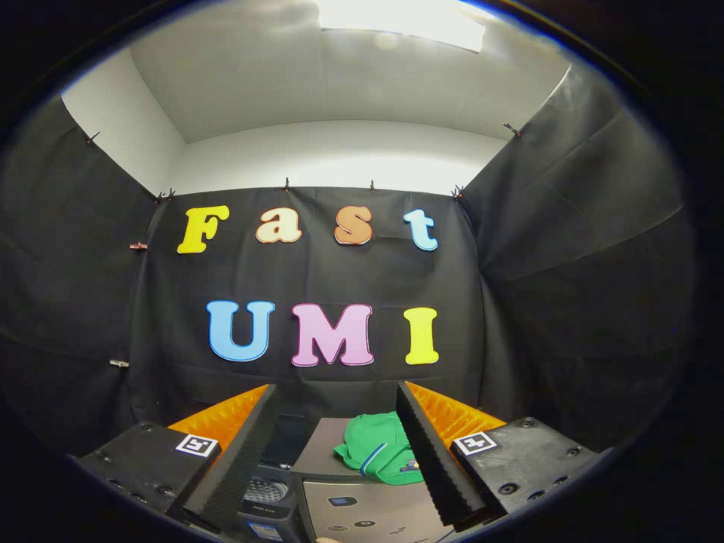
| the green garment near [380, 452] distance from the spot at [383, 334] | 723 mm. |
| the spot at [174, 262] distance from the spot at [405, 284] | 1145 mm. |
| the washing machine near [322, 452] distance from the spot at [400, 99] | 2505 mm. |
